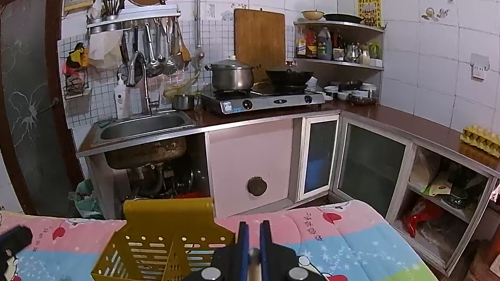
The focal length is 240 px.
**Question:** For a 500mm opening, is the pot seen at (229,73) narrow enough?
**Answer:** Yes

